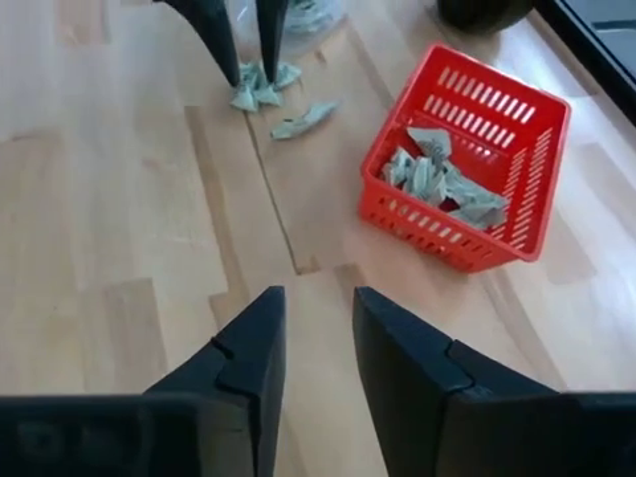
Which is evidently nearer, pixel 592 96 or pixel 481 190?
pixel 481 190

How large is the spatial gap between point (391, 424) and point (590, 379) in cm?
25.6

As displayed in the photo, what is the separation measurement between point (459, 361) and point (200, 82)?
1.073 ft

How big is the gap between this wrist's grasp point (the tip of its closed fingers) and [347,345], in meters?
0.160

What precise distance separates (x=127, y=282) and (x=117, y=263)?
1.5 cm

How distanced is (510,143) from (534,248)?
5.26 inches

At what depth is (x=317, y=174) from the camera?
0.320 metres

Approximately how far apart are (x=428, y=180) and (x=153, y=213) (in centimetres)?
19.3

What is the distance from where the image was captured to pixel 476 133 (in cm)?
36.3

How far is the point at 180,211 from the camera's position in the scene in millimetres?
282

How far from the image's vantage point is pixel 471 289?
299 millimetres

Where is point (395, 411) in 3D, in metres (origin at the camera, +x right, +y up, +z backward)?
(0.015, -0.033, -0.085)

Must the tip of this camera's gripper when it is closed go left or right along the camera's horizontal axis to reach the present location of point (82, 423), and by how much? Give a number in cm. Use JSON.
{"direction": "left", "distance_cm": 2.2}

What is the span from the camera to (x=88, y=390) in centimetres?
22.0

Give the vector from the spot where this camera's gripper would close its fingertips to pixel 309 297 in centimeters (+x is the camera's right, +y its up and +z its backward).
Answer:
(-0.9, -1.9, -16.2)

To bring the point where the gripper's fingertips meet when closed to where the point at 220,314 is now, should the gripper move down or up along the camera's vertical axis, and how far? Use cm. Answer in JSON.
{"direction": "down", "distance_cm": 2.8}

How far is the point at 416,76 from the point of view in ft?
1.006

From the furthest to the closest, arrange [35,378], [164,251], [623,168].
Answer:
[623,168] > [164,251] > [35,378]

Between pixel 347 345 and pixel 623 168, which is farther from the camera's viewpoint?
pixel 623 168

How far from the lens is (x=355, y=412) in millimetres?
244

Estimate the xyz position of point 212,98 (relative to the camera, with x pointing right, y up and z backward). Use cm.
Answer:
(-8.3, 11.0, -33.5)

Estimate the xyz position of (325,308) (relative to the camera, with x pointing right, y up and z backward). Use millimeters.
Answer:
(4, -43, -271)

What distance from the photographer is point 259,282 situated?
0.270 metres

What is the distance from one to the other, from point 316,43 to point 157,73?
14.6 cm

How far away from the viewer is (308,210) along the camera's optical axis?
0.303 m

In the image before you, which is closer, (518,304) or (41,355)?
(41,355)

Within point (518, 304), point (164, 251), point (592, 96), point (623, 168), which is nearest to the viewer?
point (164, 251)
